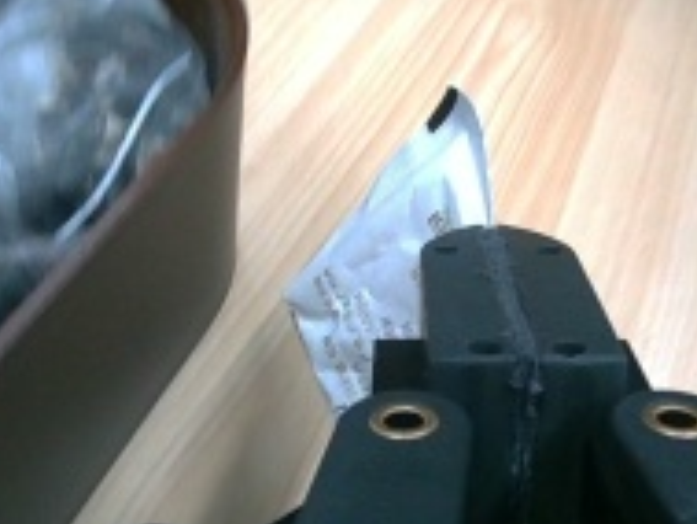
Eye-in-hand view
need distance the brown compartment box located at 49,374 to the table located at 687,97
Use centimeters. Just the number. 21.9
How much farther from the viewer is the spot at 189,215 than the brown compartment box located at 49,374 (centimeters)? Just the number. 2.4
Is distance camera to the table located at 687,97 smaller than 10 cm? no
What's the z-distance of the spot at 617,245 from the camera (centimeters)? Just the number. 21.3
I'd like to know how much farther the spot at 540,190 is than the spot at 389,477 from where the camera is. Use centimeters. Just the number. 15.2
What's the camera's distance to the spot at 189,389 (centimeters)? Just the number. 17.0
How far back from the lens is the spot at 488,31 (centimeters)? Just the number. 26.1
